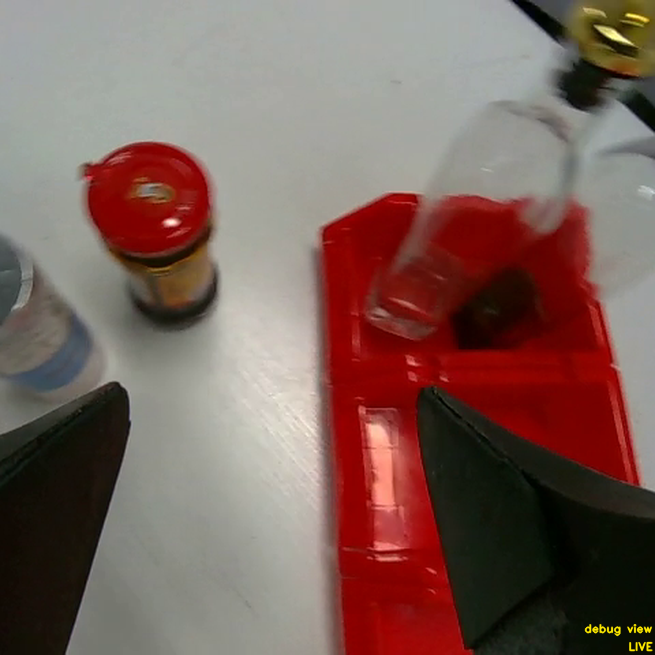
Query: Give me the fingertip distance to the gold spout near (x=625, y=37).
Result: about 15.7 cm
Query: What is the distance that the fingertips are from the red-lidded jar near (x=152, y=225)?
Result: about 15.6 cm
